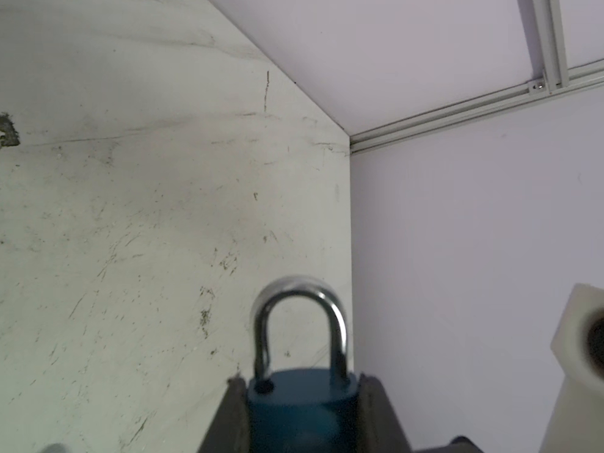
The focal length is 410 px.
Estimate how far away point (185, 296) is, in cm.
42.7
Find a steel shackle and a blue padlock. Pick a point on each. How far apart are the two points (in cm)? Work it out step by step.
Steel shackle: at (339, 344), depth: about 9.1 cm
Blue padlock: at (302, 402), depth: about 8.2 cm
Difference across the image: about 1.1 cm
Depth difference = 9.1 - 8.2 = 0.9 cm
Total distance = sqrt(difference across the image^2 + depth difference^2) = sqrt(1.1^2 + 0.9^2) = 1.4 cm
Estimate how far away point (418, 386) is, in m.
0.693
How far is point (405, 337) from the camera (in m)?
0.730
